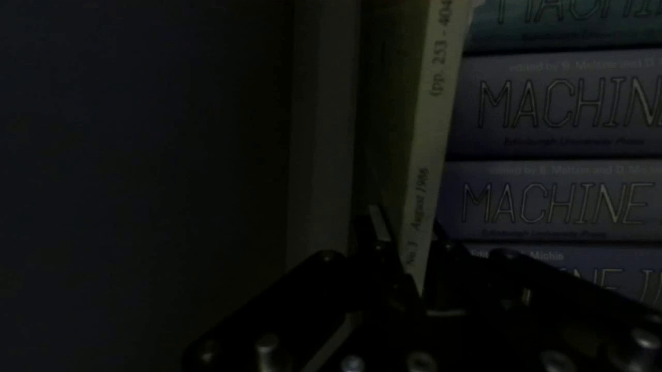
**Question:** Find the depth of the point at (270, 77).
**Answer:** That's 24.8 centimeters.

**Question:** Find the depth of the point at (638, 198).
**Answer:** That's 15.1 centimeters.

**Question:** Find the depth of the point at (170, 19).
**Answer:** That's 12.0 centimeters.

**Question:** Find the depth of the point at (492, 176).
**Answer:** That's 15.7 centimeters.

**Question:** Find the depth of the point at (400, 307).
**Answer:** That's 9.0 centimeters.

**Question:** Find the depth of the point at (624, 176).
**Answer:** That's 15.0 centimeters.

